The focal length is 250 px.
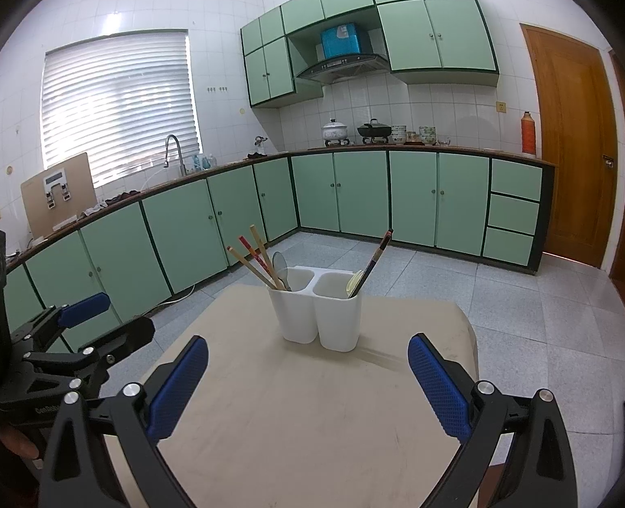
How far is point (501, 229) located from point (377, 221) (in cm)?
96.1

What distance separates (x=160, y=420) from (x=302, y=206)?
2.318 meters

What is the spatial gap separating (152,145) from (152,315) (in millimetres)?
1364

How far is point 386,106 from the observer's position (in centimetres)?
191.1

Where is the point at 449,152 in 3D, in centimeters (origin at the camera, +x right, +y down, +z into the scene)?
(87.6, -65.6, 133.2)

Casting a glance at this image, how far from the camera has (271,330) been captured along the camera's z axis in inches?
18.69

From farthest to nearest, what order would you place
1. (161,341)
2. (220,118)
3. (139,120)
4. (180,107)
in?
1. (220,118)
2. (180,107)
3. (139,120)
4. (161,341)

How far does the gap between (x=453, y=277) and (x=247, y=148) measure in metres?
2.236

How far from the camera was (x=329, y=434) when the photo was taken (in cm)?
26.3

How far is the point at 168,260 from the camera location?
56.70 inches

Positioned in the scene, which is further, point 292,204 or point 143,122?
point 292,204

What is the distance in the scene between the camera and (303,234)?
237.4 cm

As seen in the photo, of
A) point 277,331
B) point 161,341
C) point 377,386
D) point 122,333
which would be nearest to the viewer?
point 122,333

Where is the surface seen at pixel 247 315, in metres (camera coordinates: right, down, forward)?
(-0.143, 0.136, 0.526)

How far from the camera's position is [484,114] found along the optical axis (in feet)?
4.619

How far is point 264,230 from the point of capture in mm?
2082

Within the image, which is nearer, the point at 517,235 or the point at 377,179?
the point at 517,235

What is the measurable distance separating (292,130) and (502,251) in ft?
8.039

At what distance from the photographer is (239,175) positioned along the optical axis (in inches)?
69.46

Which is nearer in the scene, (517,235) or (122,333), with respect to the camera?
(122,333)

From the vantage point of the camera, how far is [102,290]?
108.6 centimetres

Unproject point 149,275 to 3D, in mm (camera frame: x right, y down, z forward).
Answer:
(-1042, 130, 1349)

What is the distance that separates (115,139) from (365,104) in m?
2.196
